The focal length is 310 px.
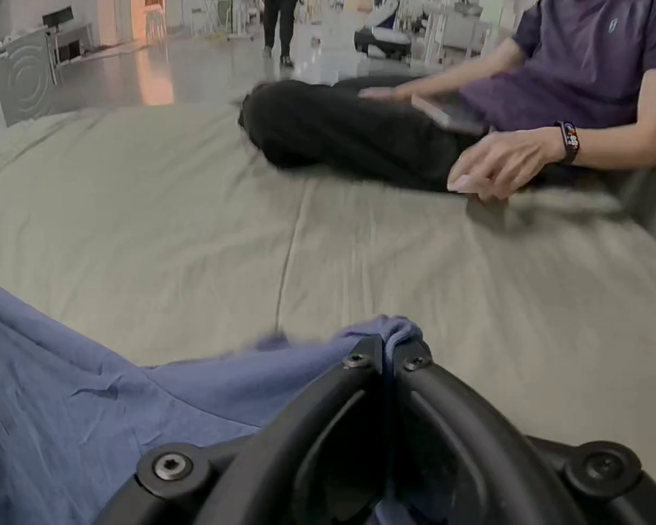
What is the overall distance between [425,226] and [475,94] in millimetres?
330

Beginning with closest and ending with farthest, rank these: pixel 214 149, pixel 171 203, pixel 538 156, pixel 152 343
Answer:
pixel 152 343, pixel 538 156, pixel 171 203, pixel 214 149

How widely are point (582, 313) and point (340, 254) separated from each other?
1.090 ft

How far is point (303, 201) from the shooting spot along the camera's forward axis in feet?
1.535

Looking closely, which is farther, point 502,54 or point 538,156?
point 502,54

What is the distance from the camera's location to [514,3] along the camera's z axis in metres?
2.007

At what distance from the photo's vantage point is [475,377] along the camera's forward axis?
0.895ft

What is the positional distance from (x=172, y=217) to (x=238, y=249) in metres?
0.136

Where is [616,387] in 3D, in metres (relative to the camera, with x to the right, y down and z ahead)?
(0.316, 0.167, 0.229)

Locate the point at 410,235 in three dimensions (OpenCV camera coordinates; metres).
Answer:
(0.115, -0.036, 0.416)

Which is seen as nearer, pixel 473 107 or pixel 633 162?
pixel 633 162

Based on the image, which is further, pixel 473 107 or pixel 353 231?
pixel 473 107

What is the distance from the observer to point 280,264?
37.9 cm

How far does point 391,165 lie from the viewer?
0.456m

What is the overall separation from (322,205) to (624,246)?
553 millimetres

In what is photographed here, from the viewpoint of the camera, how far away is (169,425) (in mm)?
207

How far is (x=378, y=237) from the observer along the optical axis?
414 mm

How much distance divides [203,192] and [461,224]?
41.8cm

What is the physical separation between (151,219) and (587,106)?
2.524 ft

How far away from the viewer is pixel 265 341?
304mm

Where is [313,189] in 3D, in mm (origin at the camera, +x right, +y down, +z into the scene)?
(-25, -117, 488)

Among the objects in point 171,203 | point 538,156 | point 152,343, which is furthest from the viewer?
point 171,203

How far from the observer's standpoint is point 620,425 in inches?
7.82
